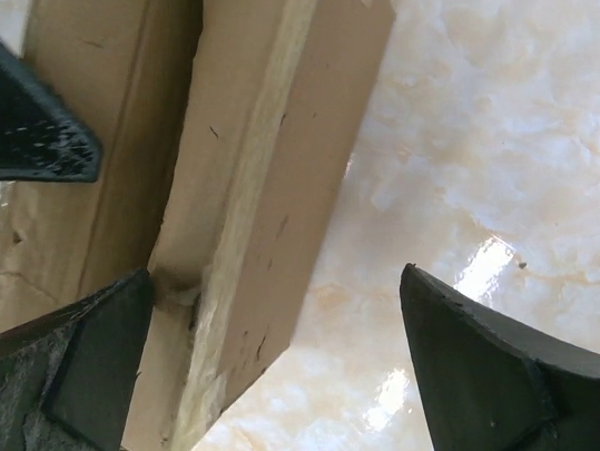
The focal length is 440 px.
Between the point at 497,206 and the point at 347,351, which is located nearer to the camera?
the point at 497,206

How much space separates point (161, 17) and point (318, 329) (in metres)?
0.196

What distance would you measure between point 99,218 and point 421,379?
4.37 inches

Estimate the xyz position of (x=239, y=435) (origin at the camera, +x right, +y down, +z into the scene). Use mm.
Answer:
(-40, 139, 289)

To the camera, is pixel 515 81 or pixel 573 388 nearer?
pixel 573 388

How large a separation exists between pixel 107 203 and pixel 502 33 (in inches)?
8.41

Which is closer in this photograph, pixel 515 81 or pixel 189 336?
pixel 189 336

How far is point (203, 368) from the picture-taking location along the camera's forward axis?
14.9cm

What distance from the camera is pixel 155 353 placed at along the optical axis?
0.143m

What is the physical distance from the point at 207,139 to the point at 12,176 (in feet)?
0.179

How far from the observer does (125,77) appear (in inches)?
5.09

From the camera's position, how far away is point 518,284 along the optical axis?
0.807 ft

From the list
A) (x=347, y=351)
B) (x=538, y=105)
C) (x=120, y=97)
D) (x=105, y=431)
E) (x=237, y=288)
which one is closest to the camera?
(x=105, y=431)

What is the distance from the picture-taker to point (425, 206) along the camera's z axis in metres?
0.248

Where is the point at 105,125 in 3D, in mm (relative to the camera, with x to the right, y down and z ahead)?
(-60, -31, 132)

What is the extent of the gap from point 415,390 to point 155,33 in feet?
0.775

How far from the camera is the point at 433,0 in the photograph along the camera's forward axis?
0.232 metres

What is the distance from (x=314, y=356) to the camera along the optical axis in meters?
0.272

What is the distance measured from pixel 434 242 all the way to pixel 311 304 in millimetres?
82

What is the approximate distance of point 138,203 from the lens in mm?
152

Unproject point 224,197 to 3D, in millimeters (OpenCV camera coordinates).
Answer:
(-22, -8, 129)

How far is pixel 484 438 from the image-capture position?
3.47 inches

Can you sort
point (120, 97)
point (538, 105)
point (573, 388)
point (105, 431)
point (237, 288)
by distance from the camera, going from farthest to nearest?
point (538, 105)
point (237, 288)
point (120, 97)
point (105, 431)
point (573, 388)
